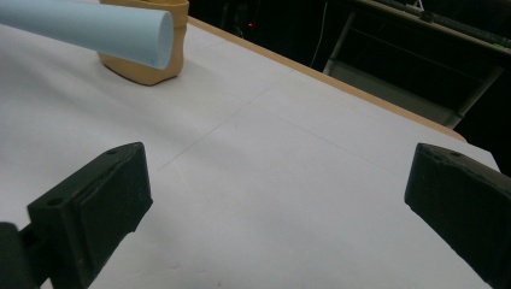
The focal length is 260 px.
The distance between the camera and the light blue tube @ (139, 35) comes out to 130 mm.
